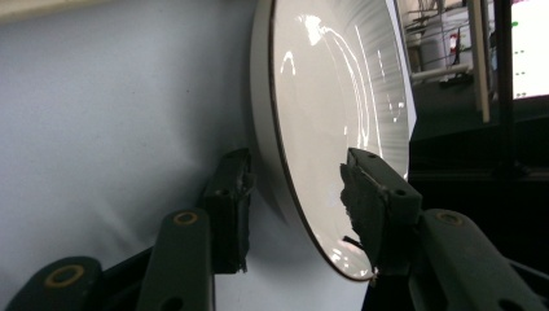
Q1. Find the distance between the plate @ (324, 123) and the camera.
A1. ~17.1cm

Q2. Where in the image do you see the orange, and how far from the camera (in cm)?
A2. The camera can't see the orange from here.

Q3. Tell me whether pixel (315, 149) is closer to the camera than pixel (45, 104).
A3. No

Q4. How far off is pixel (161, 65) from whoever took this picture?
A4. ~9.0cm

